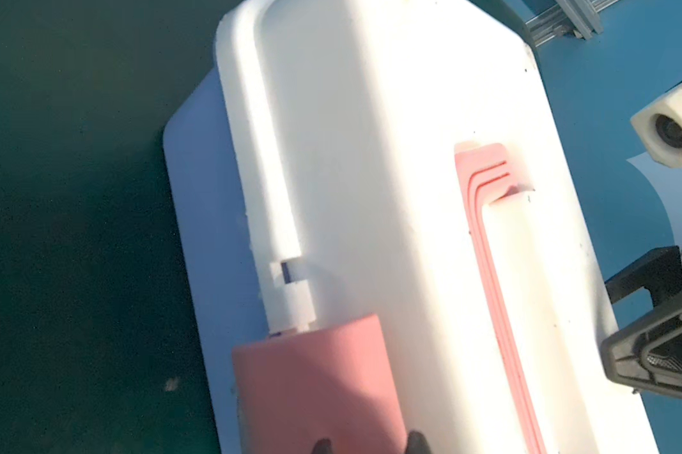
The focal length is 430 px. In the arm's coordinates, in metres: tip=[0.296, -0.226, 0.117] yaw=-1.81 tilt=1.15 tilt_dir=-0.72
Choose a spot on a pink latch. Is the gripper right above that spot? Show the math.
Pink latch: pixel (310, 394)
Spot straight below the gripper: (162, 437)
Gap right in the picture ≈ -0.011 m (as if seen from straight overhead; perspective puts the point's pixel right of the landing spot)
Gap up in the picture ≈ 0.009 m
Picture right, in the arm's axes = (cos(yaw), sin(yaw)) = (cos(-1.81), sin(-1.81)) = (-0.237, -0.972)
Picture up, in the arm's axes = (-sin(yaw), cos(yaw)) = (0.972, -0.237)
Move = gap right · picture right + gap up · picture up = -0.011 · (-0.237, -0.972) + 0.009 · (0.972, -0.237) = (0.011, 0.009) m
New position = tip + move = (0.296, -0.226) + (0.011, 0.009) = (0.307, -0.217) m
Distance to move = √(0.011² + 0.009²) = 0.014 m
Lined up (within 0.02 m)? 0.014 < 0.02, so yes
